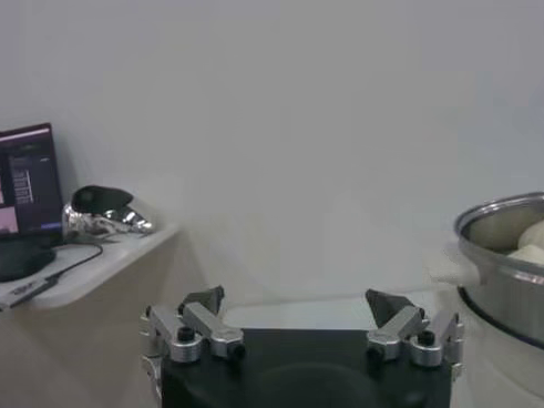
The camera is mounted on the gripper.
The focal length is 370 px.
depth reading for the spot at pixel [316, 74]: 69.8 cm
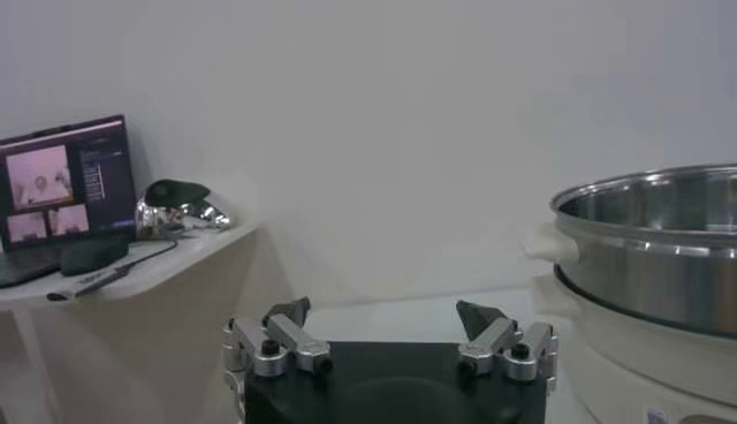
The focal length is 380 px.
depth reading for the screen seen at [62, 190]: 80.2 cm
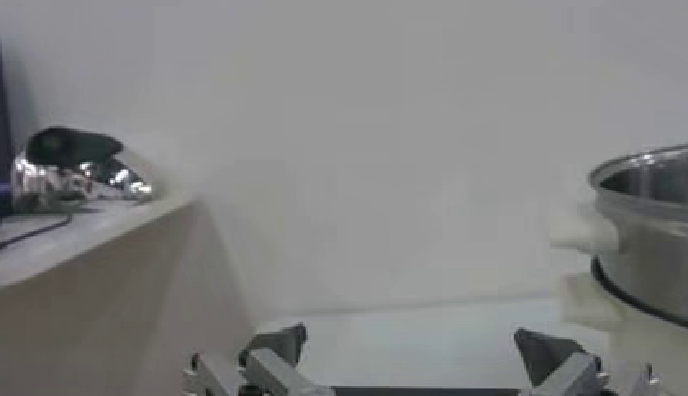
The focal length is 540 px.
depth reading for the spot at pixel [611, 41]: 66.0 cm
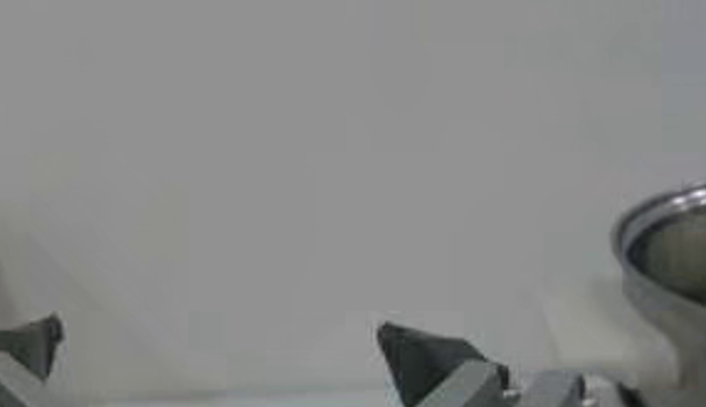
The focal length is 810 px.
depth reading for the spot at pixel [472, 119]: 72.3 cm
